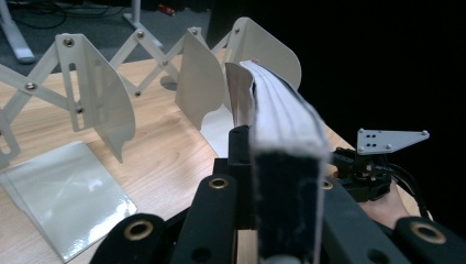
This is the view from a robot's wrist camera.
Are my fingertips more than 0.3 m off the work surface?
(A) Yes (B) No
(B) No
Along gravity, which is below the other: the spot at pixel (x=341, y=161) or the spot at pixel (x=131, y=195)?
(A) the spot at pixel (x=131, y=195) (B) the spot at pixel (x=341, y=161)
(A) the spot at pixel (x=131, y=195)
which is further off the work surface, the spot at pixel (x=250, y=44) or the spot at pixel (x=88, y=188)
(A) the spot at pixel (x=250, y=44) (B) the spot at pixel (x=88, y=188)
(A) the spot at pixel (x=250, y=44)
